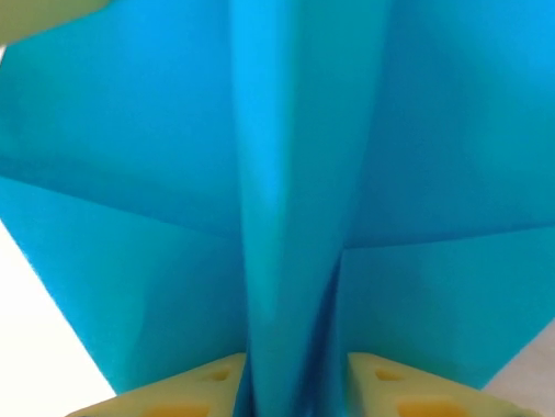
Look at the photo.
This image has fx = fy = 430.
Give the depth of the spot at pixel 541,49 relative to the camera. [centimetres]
7.2
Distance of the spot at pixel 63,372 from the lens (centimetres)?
12.2
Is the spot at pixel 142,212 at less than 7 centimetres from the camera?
No.
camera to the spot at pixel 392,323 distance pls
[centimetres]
8.5
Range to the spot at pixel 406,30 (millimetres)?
76
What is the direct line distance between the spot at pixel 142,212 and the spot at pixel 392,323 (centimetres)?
5.7
